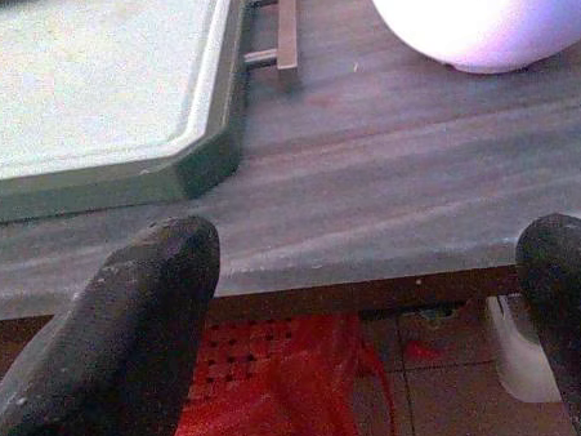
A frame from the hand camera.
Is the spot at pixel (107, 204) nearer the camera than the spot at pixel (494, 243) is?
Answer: no
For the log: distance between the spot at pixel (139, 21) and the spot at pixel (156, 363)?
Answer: 31.6cm
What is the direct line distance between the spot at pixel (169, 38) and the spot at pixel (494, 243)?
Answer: 22.8cm
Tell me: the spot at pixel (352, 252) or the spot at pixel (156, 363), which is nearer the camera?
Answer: the spot at pixel (156, 363)
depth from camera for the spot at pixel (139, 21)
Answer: 34.3cm
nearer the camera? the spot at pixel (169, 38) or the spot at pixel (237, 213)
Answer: the spot at pixel (237, 213)
